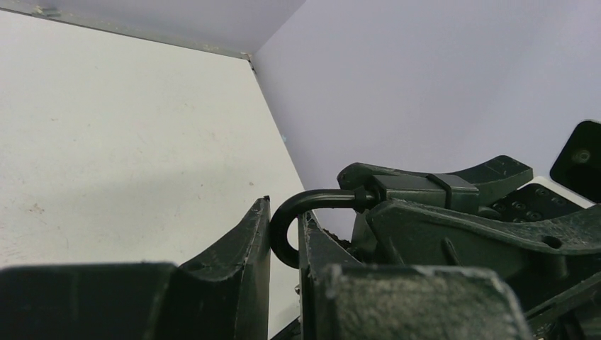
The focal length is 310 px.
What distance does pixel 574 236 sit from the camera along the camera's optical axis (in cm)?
12.3

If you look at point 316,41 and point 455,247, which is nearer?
point 455,247

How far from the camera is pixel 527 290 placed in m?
0.126

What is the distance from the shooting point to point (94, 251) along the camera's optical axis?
0.456 metres

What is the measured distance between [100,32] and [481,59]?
78.5 cm

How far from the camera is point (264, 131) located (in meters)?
0.852

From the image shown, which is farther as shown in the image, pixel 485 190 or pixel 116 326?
pixel 485 190

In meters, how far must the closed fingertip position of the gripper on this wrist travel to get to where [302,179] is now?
0.782

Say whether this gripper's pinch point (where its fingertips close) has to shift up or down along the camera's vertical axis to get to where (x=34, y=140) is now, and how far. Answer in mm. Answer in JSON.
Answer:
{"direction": "up", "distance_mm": 67}

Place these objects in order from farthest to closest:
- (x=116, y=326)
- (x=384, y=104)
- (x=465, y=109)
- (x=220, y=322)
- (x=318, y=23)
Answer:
1. (x=318, y=23)
2. (x=384, y=104)
3. (x=465, y=109)
4. (x=220, y=322)
5. (x=116, y=326)

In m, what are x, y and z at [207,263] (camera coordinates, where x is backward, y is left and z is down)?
(-0.075, 0.023, 0.022)

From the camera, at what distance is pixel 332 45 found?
0.825 m

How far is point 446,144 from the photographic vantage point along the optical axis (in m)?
0.692

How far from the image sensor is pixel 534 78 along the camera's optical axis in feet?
1.929

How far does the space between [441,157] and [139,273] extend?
29.61 inches

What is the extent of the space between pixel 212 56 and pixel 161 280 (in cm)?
88.6

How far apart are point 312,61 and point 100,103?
1.780ft

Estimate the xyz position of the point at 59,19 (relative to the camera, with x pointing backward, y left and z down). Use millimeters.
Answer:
(-588, 464, -300)

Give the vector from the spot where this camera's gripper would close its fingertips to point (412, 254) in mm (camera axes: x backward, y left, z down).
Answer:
(21, -53, 17)

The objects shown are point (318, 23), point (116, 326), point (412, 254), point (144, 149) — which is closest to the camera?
point (116, 326)

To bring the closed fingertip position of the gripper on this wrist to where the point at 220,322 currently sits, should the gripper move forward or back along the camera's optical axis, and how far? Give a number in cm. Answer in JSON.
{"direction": "back", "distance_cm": 9.3}

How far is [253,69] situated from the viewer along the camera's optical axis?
0.990m

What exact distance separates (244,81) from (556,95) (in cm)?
72.5

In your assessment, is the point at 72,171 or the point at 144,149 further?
the point at 144,149

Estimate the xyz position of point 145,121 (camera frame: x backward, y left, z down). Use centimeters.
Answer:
(-60.5, 30.4, -10.4)

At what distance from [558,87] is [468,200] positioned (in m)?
0.608

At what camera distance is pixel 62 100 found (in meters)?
0.510
